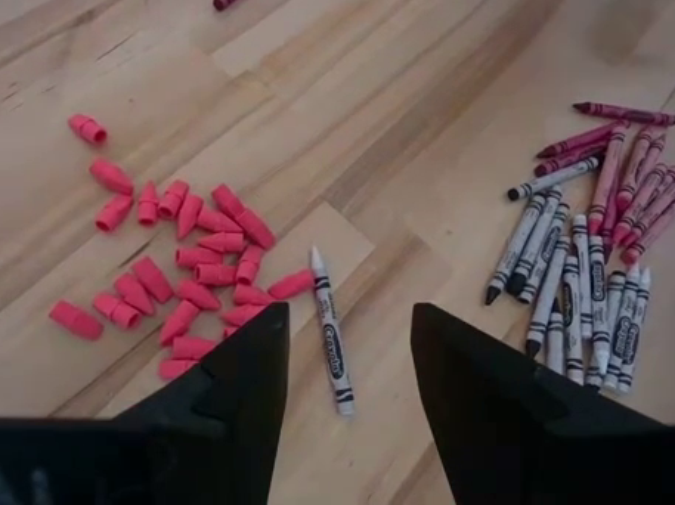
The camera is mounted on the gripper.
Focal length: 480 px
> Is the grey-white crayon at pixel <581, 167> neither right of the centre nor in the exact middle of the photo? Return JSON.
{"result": "no"}
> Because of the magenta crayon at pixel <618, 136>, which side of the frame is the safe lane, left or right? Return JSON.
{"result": "left"}
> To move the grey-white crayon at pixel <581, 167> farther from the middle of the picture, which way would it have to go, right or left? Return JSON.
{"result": "right"}
